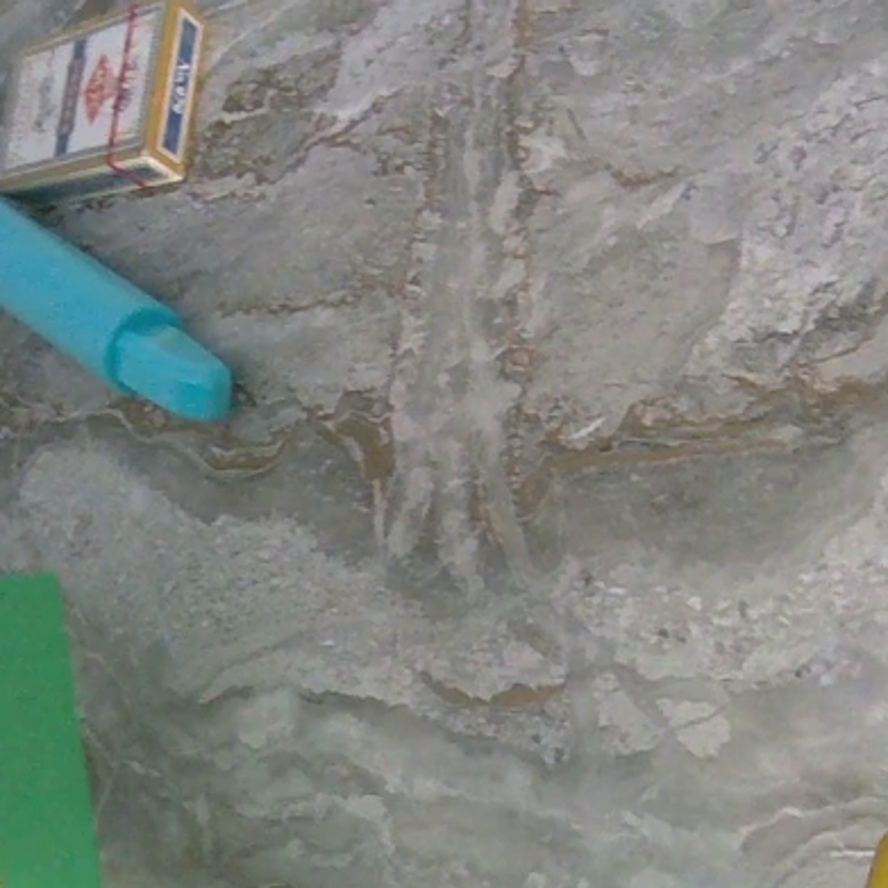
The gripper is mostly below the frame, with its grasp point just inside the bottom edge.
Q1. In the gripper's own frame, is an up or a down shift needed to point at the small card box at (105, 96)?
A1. The gripper should go up.

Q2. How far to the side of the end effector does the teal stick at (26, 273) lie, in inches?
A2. Should be 5.3 inches left.

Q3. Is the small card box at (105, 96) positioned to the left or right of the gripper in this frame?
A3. Left, as far as I can tell.

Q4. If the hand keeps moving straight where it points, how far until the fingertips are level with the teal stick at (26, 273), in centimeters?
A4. About 24.0 centimeters along the axis.

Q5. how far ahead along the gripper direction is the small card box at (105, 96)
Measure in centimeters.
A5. That'd be 28.3 centimeters.

